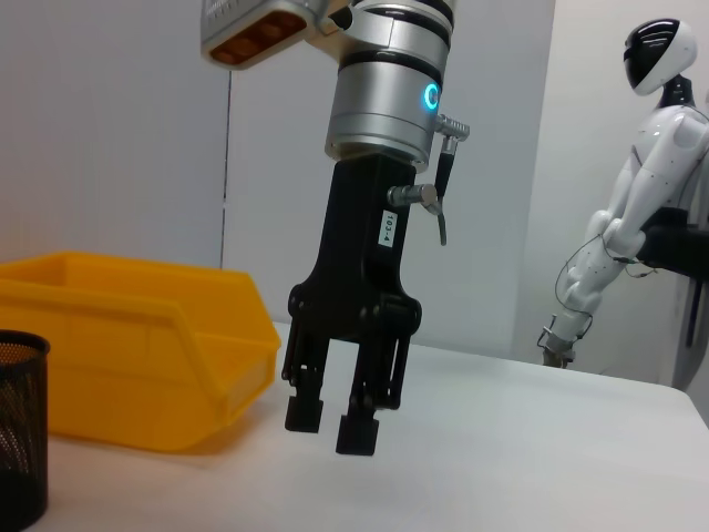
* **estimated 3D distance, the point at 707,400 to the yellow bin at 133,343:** 74 inches
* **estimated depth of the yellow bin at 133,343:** 19 inches
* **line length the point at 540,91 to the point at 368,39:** 19 inches
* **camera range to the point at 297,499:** 18 inches
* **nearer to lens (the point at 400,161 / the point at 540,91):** The point at 400,161
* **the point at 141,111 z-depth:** 29 inches
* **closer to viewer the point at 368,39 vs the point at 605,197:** The point at 368,39
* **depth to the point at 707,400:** 76 inches
